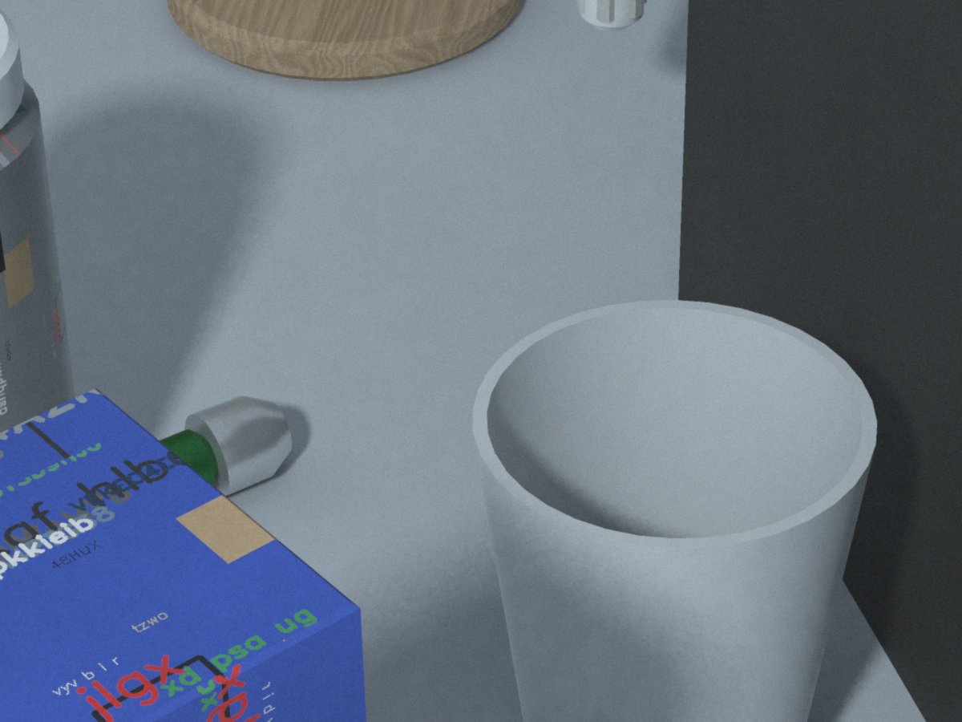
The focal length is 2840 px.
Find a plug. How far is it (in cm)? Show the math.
Location: (234, 442)
Opposite edges: (212, 406), (246, 487)
Apparent size = √((246 − 212)² + (487 − 406)²) = 88 px
Physical size ≈ 2.2 cm
Depth = focal length × physical size ÷ apparent size = 2840 × 2.2 ÷ 88 = 71.0 cm
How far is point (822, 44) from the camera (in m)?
0.649
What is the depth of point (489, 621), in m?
0.691
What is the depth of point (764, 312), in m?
0.724
